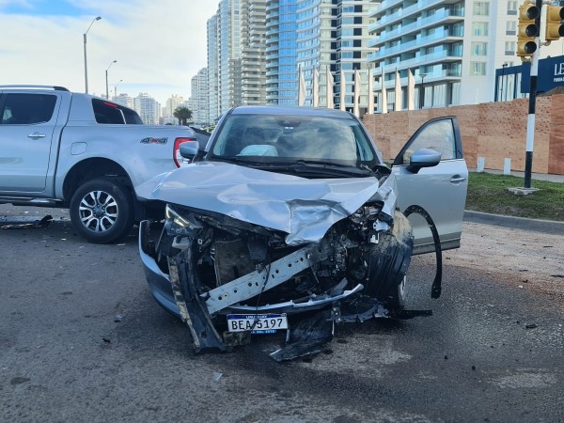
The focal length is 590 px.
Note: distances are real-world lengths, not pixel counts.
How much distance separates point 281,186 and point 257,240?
463mm

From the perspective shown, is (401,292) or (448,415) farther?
(401,292)

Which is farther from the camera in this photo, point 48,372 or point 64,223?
point 64,223

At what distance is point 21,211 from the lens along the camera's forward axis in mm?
11562

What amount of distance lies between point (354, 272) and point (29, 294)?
3.33 m

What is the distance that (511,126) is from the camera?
2225cm

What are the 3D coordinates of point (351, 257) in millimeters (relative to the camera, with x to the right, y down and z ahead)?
(505, 333, 4305)

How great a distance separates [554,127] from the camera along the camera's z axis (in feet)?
64.4

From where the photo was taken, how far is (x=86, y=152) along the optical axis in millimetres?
8133

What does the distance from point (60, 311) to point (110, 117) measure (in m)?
4.69

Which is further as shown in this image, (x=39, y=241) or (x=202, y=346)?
(x=39, y=241)

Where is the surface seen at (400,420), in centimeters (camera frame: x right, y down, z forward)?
(66, 116, 328)

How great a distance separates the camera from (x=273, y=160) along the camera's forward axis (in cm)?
550

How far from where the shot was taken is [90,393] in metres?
3.57

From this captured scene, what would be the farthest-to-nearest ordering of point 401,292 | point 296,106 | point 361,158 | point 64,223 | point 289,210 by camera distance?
point 64,223 > point 296,106 > point 361,158 > point 401,292 > point 289,210

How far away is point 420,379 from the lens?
152 inches

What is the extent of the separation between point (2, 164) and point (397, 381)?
6.85 meters

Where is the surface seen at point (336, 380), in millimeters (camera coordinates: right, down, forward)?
(350, 1092, 3816)

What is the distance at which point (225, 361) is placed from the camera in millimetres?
4098

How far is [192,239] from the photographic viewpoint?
4078 mm

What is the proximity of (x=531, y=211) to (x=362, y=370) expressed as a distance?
337 inches

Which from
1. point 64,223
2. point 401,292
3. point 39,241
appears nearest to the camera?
point 401,292

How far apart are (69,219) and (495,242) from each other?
23.9 feet
